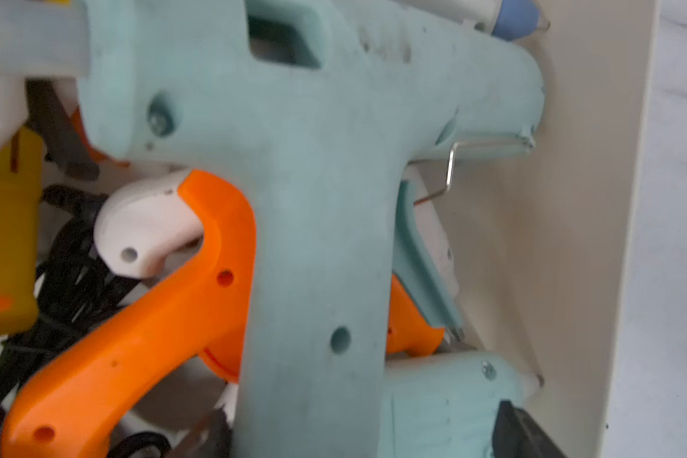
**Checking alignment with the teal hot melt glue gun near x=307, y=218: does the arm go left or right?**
Left

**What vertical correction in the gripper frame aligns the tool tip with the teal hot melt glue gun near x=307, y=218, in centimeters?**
Up by 4.7 centimeters

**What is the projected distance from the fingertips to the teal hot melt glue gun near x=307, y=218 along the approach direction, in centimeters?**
Roughly 1.2 centimeters

